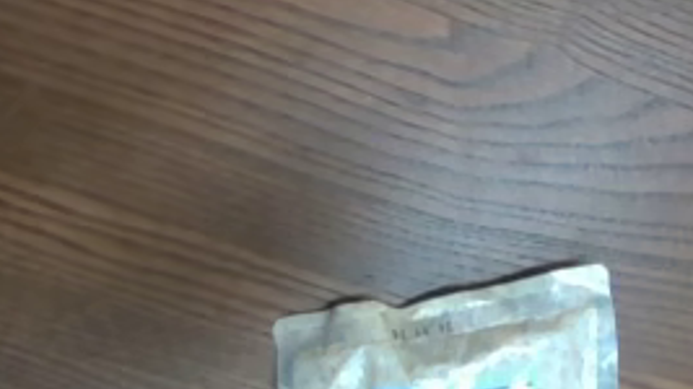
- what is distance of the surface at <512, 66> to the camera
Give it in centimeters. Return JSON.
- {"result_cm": 37.4}
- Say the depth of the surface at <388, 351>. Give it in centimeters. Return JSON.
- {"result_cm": 35.3}
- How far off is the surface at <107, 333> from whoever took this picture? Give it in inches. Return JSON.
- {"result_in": 14.6}
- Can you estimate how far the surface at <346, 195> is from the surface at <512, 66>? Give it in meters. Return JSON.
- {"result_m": 0.092}
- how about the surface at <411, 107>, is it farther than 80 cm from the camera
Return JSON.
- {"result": false}
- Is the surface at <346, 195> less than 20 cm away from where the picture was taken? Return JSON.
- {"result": false}
